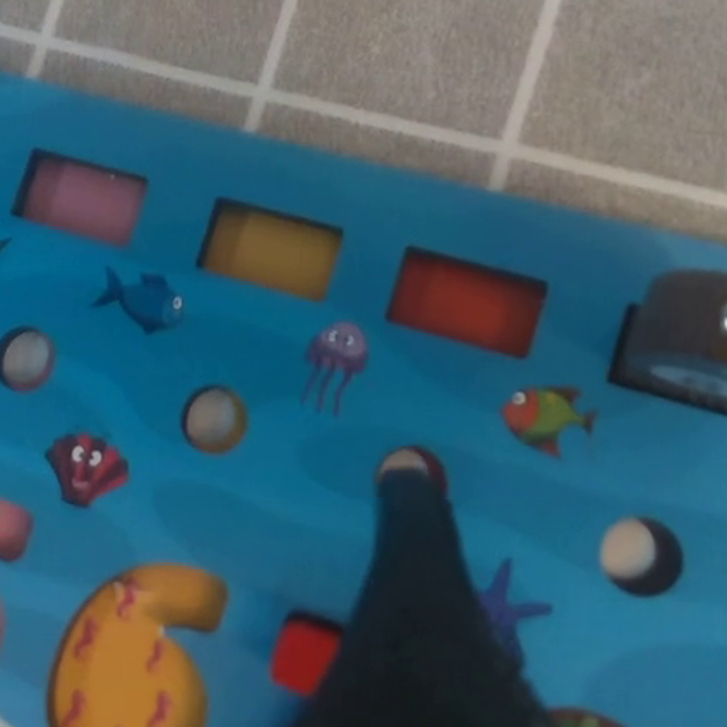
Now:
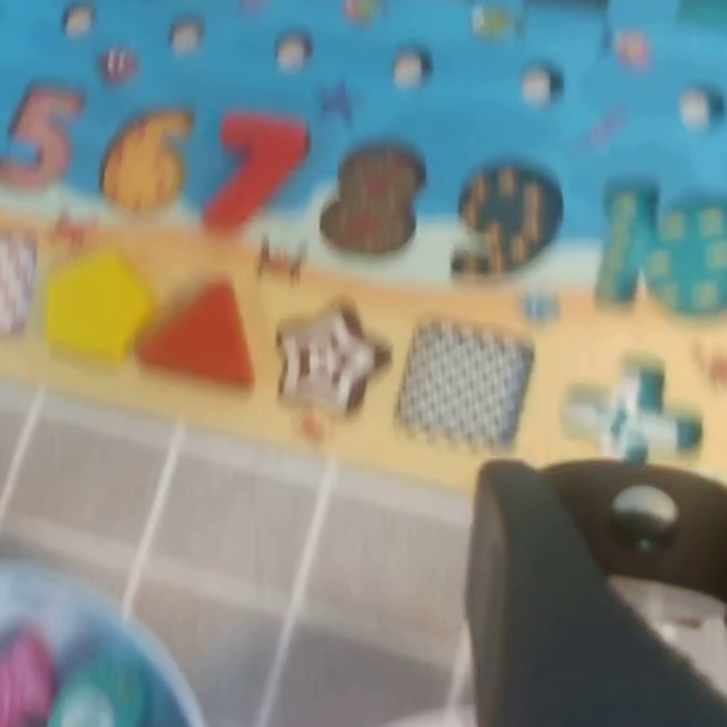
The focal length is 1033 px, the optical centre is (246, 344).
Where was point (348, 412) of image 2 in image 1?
out of view
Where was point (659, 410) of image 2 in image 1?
out of view
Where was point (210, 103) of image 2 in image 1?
[254, 573]
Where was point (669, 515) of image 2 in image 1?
out of view
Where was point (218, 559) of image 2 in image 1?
out of view
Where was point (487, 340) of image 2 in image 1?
out of view
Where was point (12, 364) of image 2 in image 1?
out of view
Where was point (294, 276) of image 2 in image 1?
out of view
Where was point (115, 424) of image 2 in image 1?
out of view
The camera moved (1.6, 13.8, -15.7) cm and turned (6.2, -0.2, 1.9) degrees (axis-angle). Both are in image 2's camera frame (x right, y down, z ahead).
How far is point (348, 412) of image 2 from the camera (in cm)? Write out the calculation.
Match in image 1: out of view, so can't triangulate
Depth ~ 30.6 cm
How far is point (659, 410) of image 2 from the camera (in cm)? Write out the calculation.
Match in image 1: out of view, so can't triangulate
Depth ~ 28.6 cm
